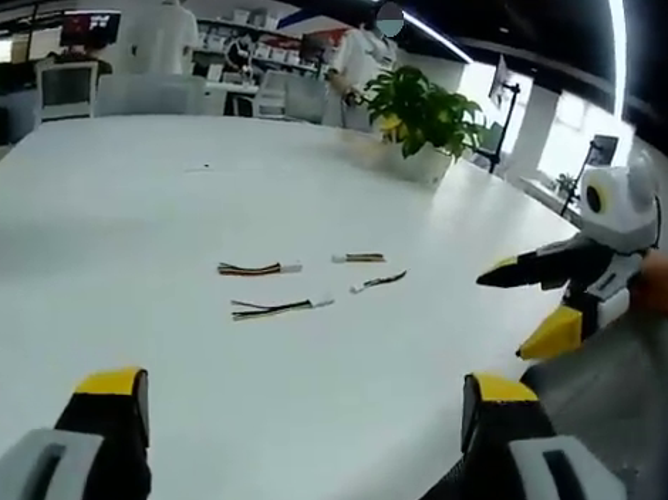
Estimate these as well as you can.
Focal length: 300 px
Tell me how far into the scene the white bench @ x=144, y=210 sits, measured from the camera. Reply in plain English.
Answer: The estimated depth of the white bench @ x=144, y=210 from the camera is 13.6 inches.
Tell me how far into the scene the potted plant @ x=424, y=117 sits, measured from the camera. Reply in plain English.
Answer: The estimated depth of the potted plant @ x=424, y=117 from the camera is 29.0 inches.
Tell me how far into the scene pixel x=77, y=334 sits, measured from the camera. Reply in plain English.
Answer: The estimated depth of pixel x=77, y=334 from the camera is 6.6 inches.
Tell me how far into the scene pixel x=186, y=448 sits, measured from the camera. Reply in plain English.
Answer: The estimated depth of pixel x=186, y=448 from the camera is 5.5 inches.
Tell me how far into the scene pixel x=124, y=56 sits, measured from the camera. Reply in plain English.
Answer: The estimated depth of pixel x=124, y=56 from the camera is 84.4 inches.
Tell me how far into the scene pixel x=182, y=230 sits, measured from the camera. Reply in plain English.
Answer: The estimated depth of pixel x=182, y=230 from the camera is 13.1 inches.
